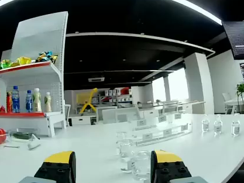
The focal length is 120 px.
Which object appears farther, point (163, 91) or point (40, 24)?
point (163, 91)

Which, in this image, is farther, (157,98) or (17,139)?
(157,98)

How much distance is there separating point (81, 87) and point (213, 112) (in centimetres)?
605.6

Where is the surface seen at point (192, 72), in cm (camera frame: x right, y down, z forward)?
(279.6, -73.0, 426.9)

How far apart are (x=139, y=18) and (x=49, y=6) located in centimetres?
207.9

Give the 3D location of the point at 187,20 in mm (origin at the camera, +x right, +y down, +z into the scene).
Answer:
(1793, -1892, 2574)

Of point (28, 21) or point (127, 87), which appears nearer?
point (28, 21)

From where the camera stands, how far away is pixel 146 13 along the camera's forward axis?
8.056 feet

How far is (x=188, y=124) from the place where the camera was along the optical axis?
606 mm

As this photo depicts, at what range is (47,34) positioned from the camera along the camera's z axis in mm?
1072

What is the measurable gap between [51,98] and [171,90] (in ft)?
18.690

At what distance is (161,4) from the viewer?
7.055 ft

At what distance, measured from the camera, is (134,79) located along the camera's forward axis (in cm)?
604.7

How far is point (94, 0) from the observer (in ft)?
6.299

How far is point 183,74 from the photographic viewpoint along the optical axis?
5.223 m

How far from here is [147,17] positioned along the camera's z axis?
8.447ft

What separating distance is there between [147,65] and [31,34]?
16.113ft
